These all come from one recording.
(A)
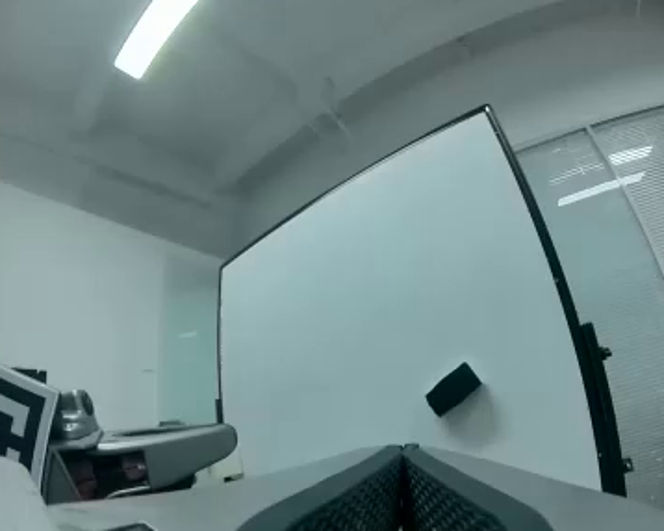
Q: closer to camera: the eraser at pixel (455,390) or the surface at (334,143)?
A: The eraser at pixel (455,390).
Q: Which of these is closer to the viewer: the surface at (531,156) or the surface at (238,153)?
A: The surface at (531,156).
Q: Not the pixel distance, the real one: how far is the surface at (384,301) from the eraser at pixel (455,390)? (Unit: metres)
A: ~0.26 metres.
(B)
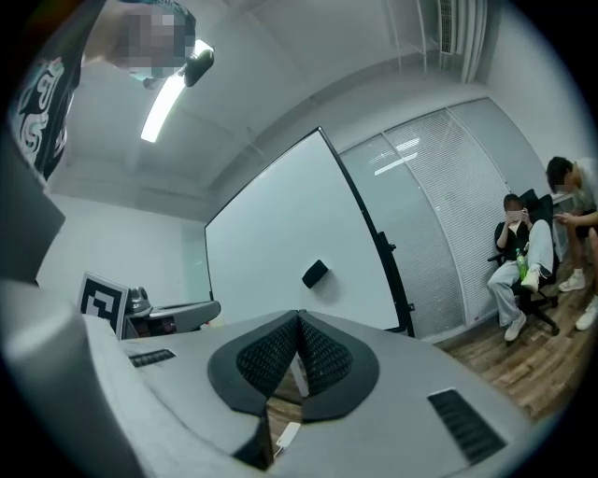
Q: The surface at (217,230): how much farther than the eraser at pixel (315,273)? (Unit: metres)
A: ~0.49 metres.
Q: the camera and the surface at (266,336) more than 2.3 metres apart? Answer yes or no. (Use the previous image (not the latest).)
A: No.
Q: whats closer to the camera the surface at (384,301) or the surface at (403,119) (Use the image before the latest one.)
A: The surface at (384,301).
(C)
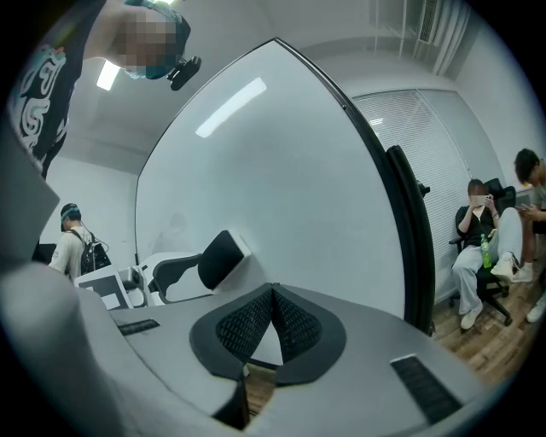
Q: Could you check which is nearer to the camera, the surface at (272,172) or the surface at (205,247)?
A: The surface at (272,172).
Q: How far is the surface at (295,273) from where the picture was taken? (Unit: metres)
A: ~0.16 metres.
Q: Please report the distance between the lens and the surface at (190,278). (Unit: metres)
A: ~0.26 metres.
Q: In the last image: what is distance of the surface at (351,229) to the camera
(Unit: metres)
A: ~0.14 metres.
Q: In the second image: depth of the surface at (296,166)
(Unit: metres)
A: ~0.63 metres.
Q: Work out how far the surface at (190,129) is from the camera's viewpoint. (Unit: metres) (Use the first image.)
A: ~2.43 metres.
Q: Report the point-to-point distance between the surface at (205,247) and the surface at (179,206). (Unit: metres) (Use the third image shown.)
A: ~0.15 metres.
